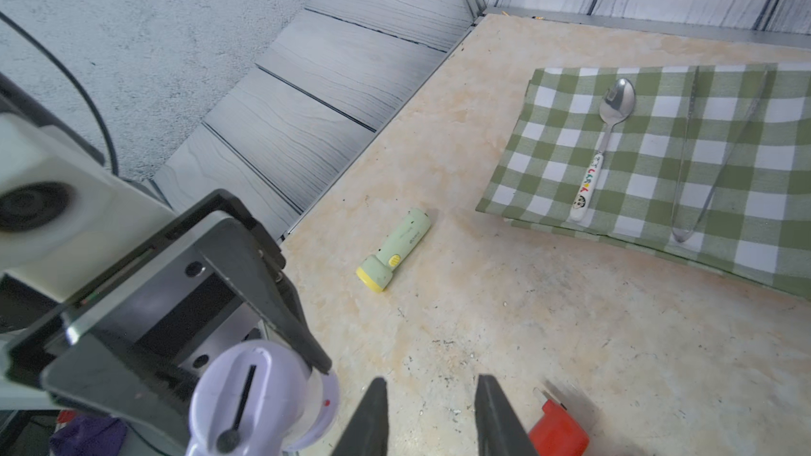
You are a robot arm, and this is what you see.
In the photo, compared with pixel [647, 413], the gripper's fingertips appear higher.
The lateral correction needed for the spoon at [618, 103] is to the right.
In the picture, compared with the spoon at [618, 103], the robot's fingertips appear lower.
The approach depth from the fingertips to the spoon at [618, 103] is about 32 cm.
